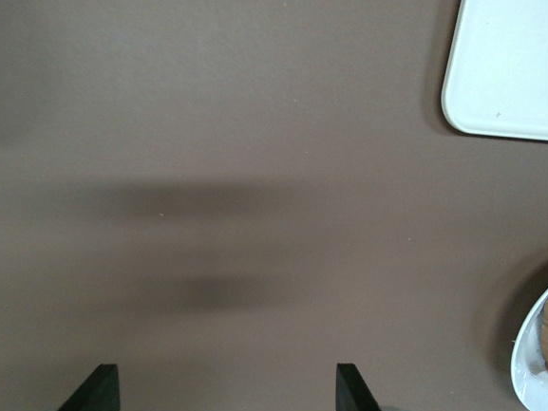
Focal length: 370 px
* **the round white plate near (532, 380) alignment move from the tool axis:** 33.0 cm right and 12.9 cm down
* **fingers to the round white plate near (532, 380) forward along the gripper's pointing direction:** 24.3 cm
